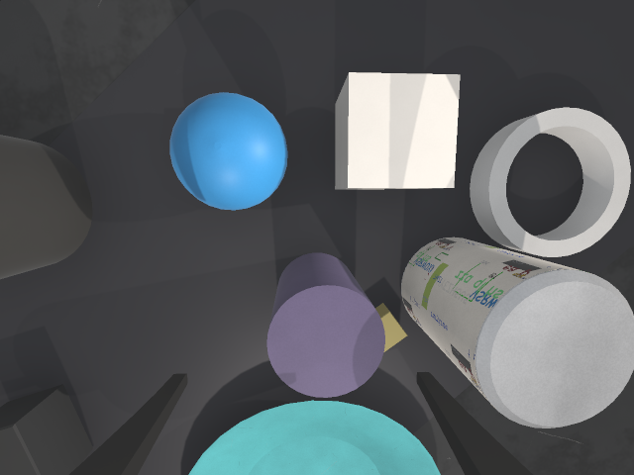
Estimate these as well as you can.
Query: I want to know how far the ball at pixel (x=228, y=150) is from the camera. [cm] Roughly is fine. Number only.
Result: 16
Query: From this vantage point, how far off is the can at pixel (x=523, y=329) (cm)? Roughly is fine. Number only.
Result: 13
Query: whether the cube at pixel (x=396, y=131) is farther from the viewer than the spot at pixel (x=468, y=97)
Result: no
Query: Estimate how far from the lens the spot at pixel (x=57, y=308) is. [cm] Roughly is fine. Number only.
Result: 23
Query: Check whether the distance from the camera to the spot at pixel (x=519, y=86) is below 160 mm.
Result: no
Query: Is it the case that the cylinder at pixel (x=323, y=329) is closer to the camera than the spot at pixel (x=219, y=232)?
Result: yes
